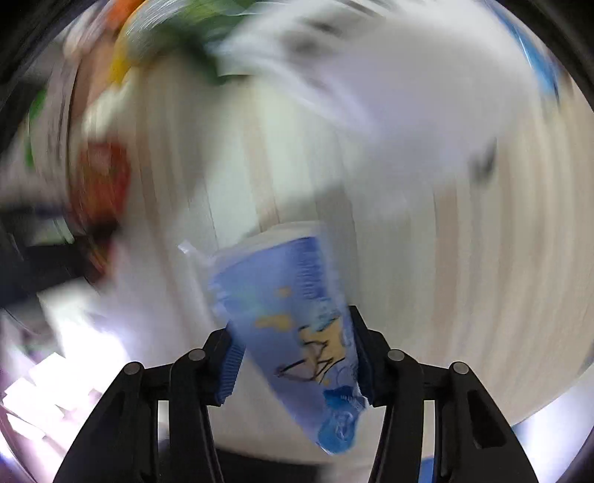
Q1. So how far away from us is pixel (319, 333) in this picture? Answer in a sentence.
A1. Relative to the camera, pixel (319, 333) sits at a depth of 8.7cm.

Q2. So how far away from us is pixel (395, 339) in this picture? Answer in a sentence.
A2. Relative to the camera, pixel (395, 339) sits at a depth of 14.4cm.

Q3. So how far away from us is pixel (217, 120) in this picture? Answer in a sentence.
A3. Relative to the camera, pixel (217, 120) sits at a depth of 12.8cm.

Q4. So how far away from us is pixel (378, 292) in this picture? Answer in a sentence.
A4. Relative to the camera, pixel (378, 292) sits at a depth of 13.8cm.

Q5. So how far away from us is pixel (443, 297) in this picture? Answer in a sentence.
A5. Relative to the camera, pixel (443, 297) sits at a depth of 12.8cm.

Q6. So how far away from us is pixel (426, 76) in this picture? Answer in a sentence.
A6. Relative to the camera, pixel (426, 76) sits at a depth of 9.5cm.

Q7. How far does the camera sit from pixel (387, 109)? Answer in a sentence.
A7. The z-distance from the camera to pixel (387, 109) is 10.9cm.

